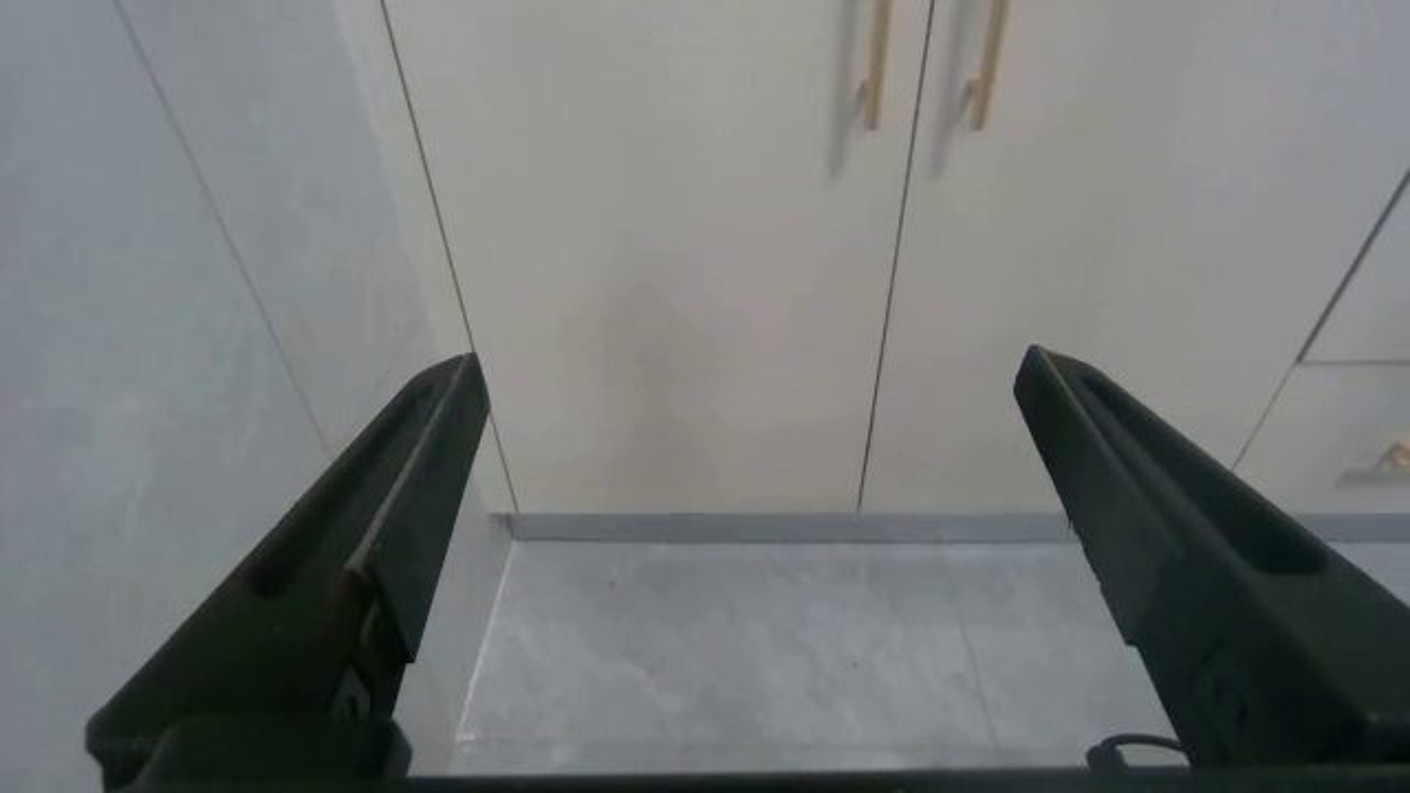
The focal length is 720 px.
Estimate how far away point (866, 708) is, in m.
0.738
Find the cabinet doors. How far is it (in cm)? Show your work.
Position in the image: (928, 243)
Opposite edges: (899, 256), (1353, 256)
Size in pixels = 1353 - 899 = 454 px
Real size: about 39.5 cm
Depth = focal length * real size / size in pixels = 720 * 39.5 / 454 = 62.6 cm
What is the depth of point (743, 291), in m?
0.636
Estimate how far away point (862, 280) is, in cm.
63.0
